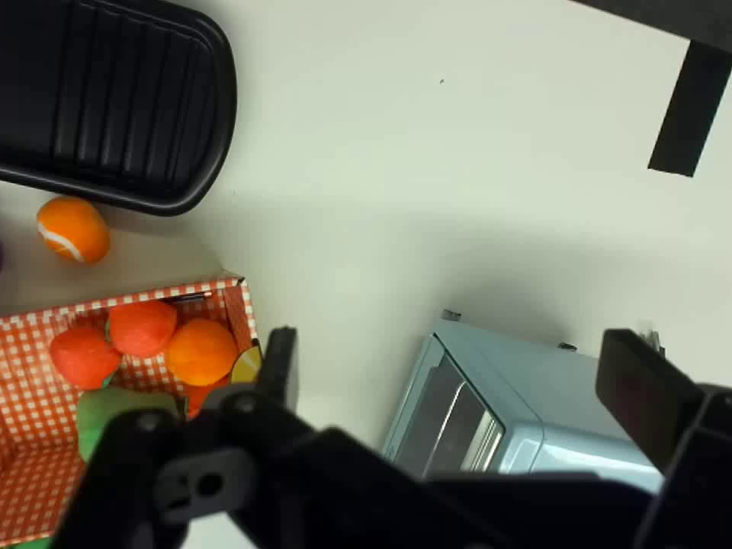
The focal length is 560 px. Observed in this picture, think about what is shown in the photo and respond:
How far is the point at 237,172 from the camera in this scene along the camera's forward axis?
0.465m

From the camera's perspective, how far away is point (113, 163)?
44.1 centimetres

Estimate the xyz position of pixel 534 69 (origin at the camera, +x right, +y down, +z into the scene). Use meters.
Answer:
(0.143, -0.175, 0.488)

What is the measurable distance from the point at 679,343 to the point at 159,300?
530 mm

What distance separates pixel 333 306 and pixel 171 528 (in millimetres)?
413

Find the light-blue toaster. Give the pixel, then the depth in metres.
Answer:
[527,369], 0.457 metres

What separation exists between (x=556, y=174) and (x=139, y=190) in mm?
365

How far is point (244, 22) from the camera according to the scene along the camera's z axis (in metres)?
0.431

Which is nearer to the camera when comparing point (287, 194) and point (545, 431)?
point (545, 431)

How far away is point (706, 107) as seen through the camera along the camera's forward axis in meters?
0.531

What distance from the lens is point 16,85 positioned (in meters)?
0.410

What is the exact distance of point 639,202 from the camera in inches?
21.62

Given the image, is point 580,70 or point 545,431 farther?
point 580,70

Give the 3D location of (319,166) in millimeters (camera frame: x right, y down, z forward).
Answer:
(-40, -92, 477)

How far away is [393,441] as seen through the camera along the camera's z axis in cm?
52.8

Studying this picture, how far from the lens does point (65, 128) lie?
1.398 feet

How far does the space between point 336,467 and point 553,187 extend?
48.5cm

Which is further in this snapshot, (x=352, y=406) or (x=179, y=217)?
(x=352, y=406)
